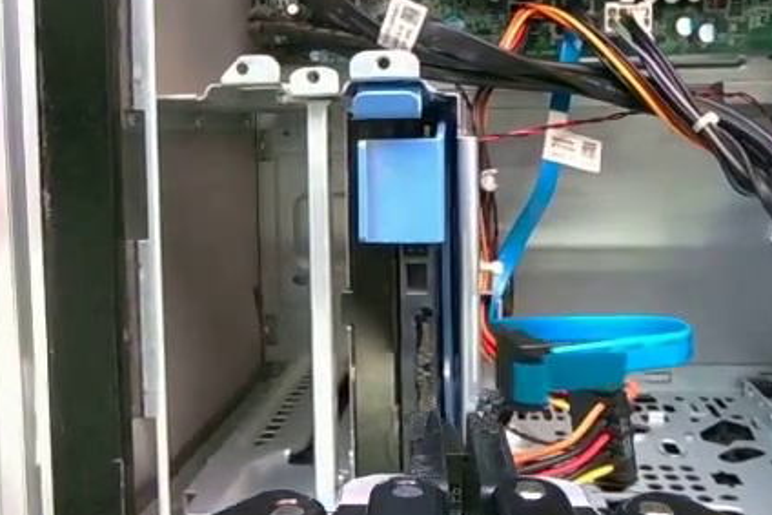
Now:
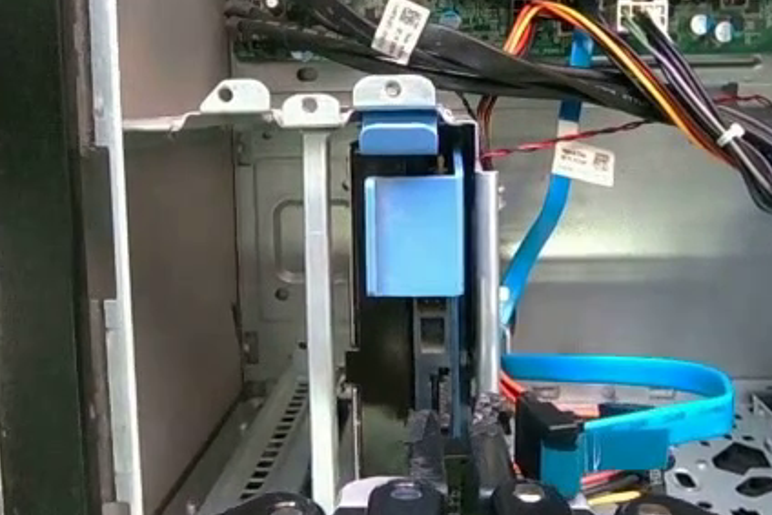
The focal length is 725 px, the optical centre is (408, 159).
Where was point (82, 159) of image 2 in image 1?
[123, 122]
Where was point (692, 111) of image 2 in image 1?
[670, 100]
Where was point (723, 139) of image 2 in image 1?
[698, 125]
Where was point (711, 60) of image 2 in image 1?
[697, 61]
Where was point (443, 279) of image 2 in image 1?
[425, 229]
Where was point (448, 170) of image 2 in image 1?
[432, 134]
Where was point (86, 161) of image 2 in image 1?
[126, 125]
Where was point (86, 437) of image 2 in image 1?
[120, 357]
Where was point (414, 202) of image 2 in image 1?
[401, 162]
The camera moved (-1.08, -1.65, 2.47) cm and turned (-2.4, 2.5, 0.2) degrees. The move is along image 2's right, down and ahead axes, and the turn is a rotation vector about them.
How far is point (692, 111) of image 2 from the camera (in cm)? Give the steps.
Same point in image 1: (670, 100)
Lens distortion: small
Corrected for the turn = (670, 100) rotated by (2.4, -2.5, -0.2) degrees = (636, 70)
Shift in x = 636 - 692 = -56 px
Pixels from centre = 636 - 408 = 228 px
Depth = (focal length * move right - pixels from centre * move ahead) / shift = (725 * (-1.08) - 228 * 2.47) / (-56) = (-783 - 563.16) / (-56) = -1346.16 / (-56) = 24.0 cm
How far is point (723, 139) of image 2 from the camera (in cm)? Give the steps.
Same point in image 1: (698, 125)
Lens distortion: small
Corrected for the turn = (698, 125) rotated by (2.4, -2.5, -0.2) degrees = (663, 94)
Shift in x = 663 - 723 = -60 px
Pixels from centre = 663 - 408 = 255 px
Depth = (focal length * move right - pixels from centre * move ahead) / shift = (725 * (-1.08) - 255 * 2.47) / (-60) = (-783 - 629.85) / (-60) = -1412.85 / (-60) = 23.5 cm
